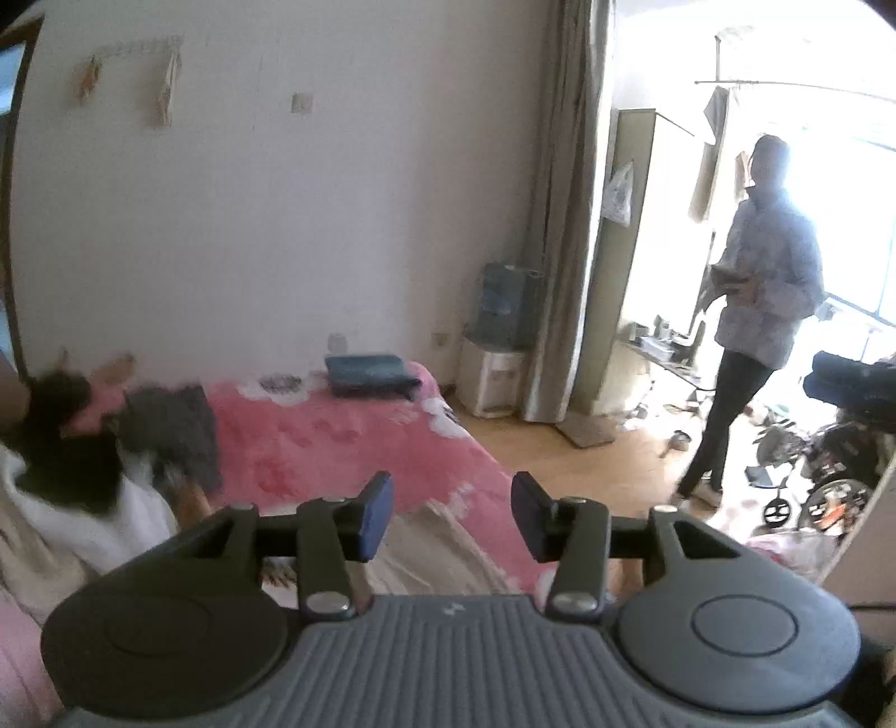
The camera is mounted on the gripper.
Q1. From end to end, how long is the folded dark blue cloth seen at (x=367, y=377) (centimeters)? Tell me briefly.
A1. Approximately 26.6cm.

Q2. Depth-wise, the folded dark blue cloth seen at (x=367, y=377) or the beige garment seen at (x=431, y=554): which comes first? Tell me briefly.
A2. The beige garment is closer.

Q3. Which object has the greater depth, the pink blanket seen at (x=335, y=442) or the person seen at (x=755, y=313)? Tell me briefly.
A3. The person is further away.

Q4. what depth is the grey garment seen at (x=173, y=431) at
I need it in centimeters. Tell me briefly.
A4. 63.6cm.

